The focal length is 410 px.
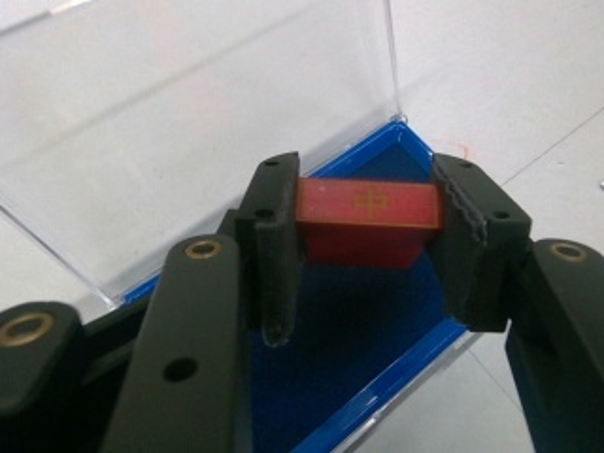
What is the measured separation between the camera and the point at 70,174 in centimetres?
19.1

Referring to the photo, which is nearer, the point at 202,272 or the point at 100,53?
the point at 202,272

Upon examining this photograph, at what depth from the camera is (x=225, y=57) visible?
0.710 ft

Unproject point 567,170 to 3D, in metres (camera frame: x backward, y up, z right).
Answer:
(-0.178, 0.026, 0.122)

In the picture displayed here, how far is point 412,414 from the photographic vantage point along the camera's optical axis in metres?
0.141

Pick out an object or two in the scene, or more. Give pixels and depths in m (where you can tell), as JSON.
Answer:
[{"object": "red block", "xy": [365, 219], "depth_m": 0.099}, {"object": "clear lid", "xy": [151, 121]}]

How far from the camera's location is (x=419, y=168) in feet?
0.544

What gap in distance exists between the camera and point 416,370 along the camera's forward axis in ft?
0.436

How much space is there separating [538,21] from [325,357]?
0.713ft

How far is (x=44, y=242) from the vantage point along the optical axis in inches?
7.00

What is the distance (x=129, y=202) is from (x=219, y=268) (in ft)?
0.417

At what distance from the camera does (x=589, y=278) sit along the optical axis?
0.066 m

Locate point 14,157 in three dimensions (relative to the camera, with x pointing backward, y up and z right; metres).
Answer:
(-0.196, 0.031, -0.130)

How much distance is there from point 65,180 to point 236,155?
2.99 inches

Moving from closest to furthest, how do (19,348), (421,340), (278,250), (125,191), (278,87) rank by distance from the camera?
(19,348) → (278,250) → (421,340) → (125,191) → (278,87)

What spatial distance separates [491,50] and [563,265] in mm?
182

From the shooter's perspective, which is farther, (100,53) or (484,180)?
(100,53)

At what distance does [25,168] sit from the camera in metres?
0.194
